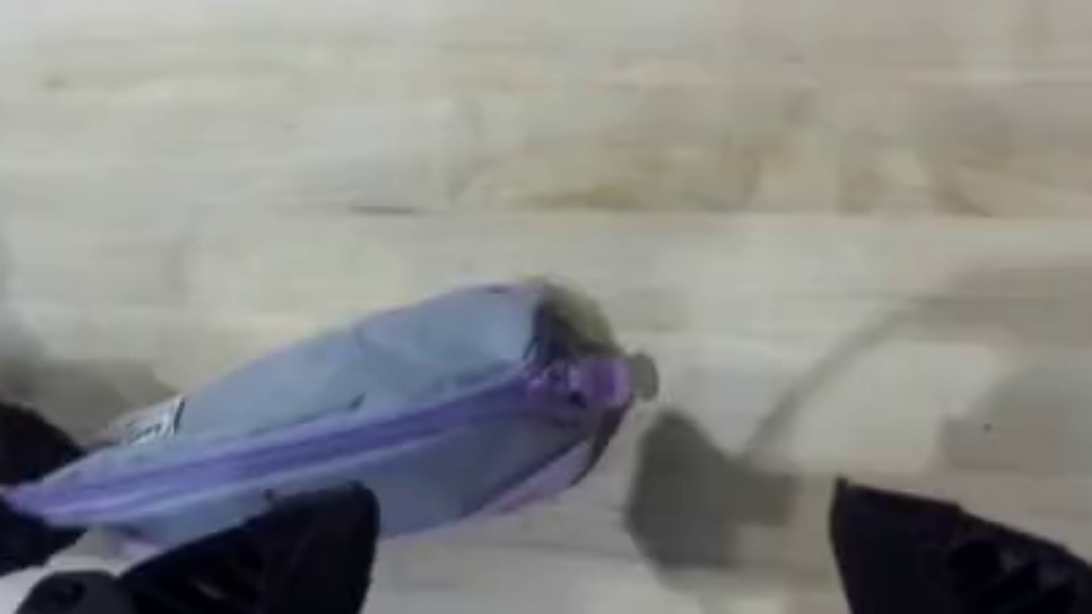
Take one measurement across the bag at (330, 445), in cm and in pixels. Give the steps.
Actual span ≈ 20.7 cm
Edge pixels: (66, 526), (627, 356)
Span in pixels = √((627 − 66)² + (526 − 356)²) = 586 px
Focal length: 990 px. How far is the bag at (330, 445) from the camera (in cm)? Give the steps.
Distance from the camera = focal length × actual span ÷ span in pixels = 990 × 20.7 ÷ 586 = 35.0 cm
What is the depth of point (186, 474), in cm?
32.8
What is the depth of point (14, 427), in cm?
35.4
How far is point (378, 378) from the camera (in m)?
0.334
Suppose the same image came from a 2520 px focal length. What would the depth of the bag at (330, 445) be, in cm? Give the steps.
Distance from the camera = focal length × actual span ÷ span in pixels = 2520 × 20.7 ÷ 586 = 89.0 cm
